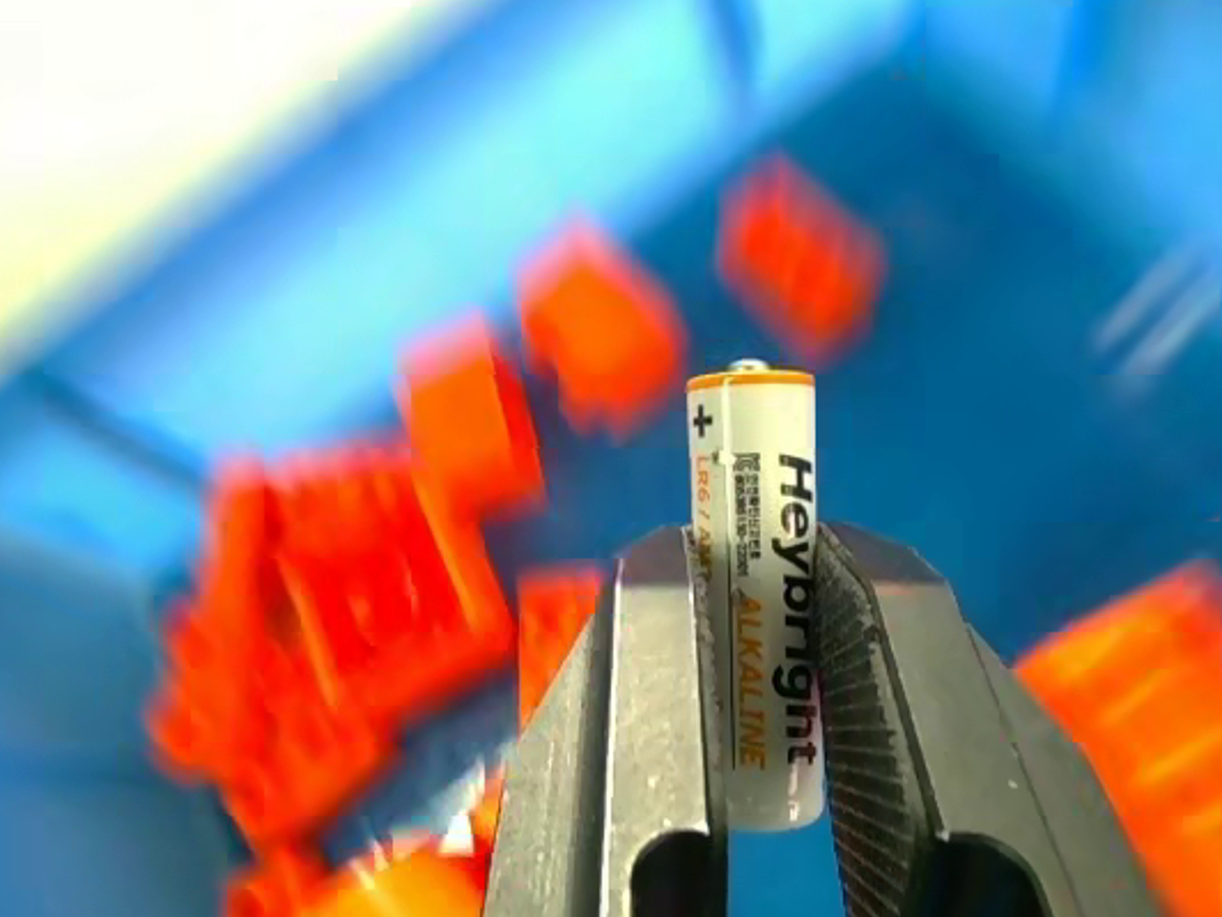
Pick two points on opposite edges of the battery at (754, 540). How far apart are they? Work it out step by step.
Real span ≈ 4.8 cm
Edges: (750, 366), (761, 830)
Apparent span = √((761 − 750)² + (830 − 366)²) = 464 px
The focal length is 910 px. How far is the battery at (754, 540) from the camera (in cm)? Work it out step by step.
Depth = focal length × real span ÷ apparent span = 910 × 4.8 ÷ 464 = 9.4 cm
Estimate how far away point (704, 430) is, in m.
0.098
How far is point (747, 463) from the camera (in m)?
0.095
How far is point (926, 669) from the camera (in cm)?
6.8
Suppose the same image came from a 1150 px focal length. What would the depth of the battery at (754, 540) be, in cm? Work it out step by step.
Depth = focal length × real span ÷ apparent span = 1150 × 4.8 ÷ 464 = 11.9 cm
